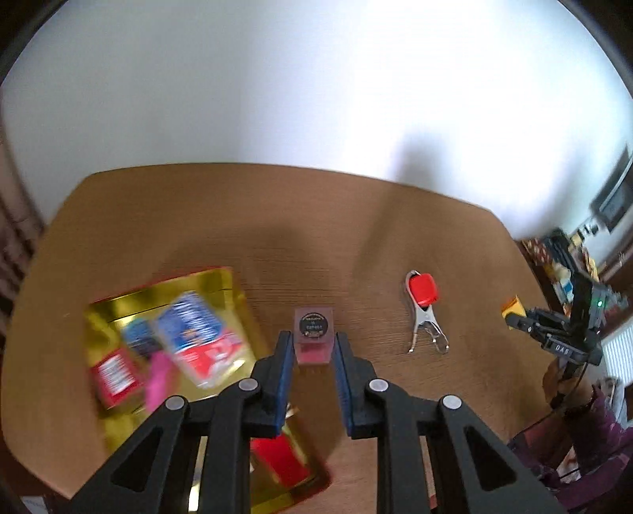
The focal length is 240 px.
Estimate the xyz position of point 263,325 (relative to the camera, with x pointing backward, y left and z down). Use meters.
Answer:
(-0.251, 0.054, 0.060)

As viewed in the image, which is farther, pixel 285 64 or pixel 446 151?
pixel 446 151

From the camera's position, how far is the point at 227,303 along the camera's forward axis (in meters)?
0.25

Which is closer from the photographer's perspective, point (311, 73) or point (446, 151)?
point (311, 73)

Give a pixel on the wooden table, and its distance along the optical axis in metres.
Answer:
(237,221), 0.329 metres

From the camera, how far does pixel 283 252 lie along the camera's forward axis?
315mm

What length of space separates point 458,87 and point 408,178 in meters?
0.25

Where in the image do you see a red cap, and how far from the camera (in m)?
[423,288], 0.312 m

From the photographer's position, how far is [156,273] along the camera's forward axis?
251 mm

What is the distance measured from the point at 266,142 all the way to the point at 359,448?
1.614ft

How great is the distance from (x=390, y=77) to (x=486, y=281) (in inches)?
16.93

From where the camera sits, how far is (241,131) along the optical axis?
38.2 cm

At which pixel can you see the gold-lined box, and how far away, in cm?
[118,316], 19.0 cm

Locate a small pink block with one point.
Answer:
[314,336]

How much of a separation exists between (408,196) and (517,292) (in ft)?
1.13

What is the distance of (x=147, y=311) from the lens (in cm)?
21.0

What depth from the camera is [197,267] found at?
27.1cm

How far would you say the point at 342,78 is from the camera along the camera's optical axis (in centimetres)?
32.0

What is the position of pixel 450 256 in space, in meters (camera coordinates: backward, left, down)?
(-0.402, -0.255, -0.025)

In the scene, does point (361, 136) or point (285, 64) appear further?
point (361, 136)

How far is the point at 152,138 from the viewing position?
13.54 inches
